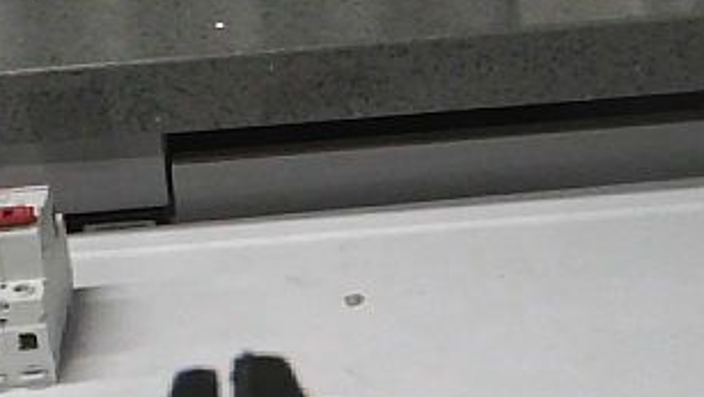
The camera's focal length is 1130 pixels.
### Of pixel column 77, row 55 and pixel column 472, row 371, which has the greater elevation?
It's pixel column 77, row 55.

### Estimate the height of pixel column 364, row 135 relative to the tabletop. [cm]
It's 3.8 cm up.

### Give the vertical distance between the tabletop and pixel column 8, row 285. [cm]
It's 4.4 cm up.

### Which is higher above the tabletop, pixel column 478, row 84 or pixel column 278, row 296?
It's pixel column 478, row 84.

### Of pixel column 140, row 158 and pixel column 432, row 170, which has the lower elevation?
Pixel column 432, row 170 is lower.

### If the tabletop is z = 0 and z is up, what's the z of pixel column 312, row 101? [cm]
It's 6.9 cm up.

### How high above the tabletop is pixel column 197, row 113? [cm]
It's 6.8 cm up.

